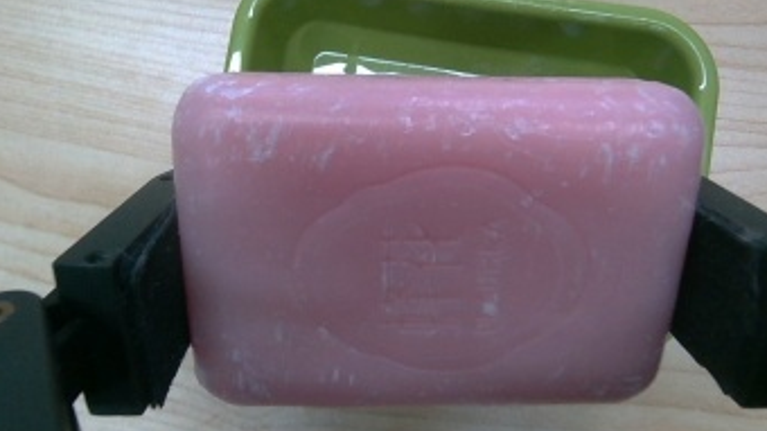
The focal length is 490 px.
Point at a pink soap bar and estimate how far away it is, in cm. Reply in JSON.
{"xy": [436, 222], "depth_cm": 6.8}
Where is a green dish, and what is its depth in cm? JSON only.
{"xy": [332, 19], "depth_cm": 14.0}
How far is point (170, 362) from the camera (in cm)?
7.3
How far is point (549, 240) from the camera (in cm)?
6.9
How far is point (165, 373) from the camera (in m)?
0.07
